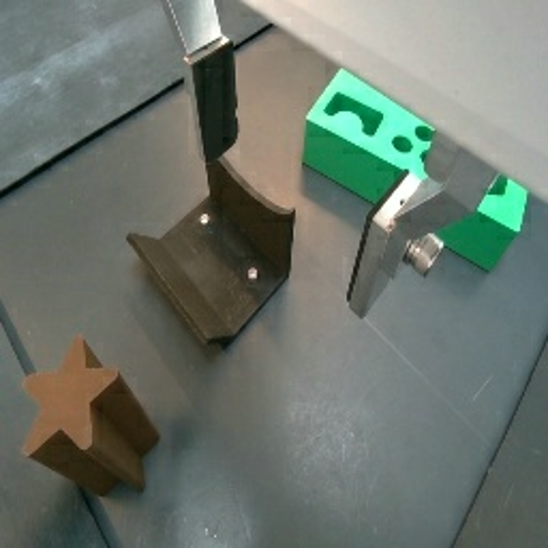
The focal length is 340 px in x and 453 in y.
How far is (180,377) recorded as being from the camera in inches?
11.75

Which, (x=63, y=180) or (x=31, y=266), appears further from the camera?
(x=63, y=180)

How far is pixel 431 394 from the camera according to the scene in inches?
11.53

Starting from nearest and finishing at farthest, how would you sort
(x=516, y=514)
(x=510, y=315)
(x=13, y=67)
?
(x=516, y=514)
(x=510, y=315)
(x=13, y=67)

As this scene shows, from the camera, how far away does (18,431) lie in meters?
0.25

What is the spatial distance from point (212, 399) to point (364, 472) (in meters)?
0.13

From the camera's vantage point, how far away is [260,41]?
1.779ft

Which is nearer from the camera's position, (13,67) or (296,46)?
(13,67)

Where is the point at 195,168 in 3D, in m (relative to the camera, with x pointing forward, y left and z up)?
(0.413, 0.089, 0.098)

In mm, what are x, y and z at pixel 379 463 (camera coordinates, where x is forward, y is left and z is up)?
(269, -91, -115)

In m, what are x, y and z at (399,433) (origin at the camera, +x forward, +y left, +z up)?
(0.279, -0.110, -0.101)

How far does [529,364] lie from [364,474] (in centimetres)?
17.9

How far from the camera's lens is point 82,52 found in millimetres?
424

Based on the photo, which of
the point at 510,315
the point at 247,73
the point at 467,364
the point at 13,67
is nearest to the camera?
the point at 467,364

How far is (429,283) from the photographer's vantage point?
1.125ft

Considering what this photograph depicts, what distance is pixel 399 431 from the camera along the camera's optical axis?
279 millimetres

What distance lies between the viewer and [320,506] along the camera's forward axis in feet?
0.84

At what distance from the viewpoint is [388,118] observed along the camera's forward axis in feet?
1.24

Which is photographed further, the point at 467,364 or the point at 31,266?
the point at 31,266

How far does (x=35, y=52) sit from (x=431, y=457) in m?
0.54

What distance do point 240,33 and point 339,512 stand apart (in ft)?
1.70

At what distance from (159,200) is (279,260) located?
159 millimetres

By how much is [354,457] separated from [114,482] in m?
0.19
